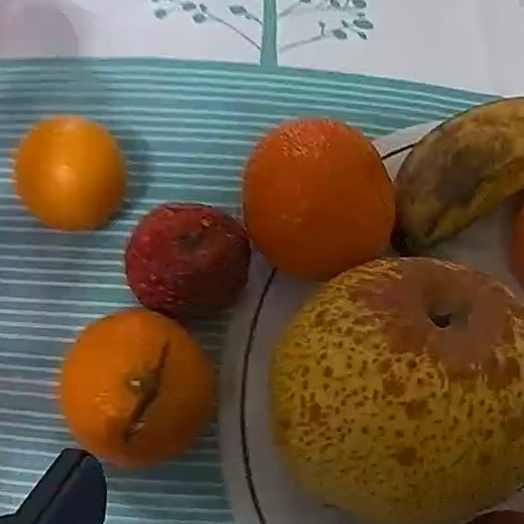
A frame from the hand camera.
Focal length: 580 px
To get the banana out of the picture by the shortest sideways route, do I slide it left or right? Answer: Right
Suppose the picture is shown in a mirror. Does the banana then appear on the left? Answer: Yes
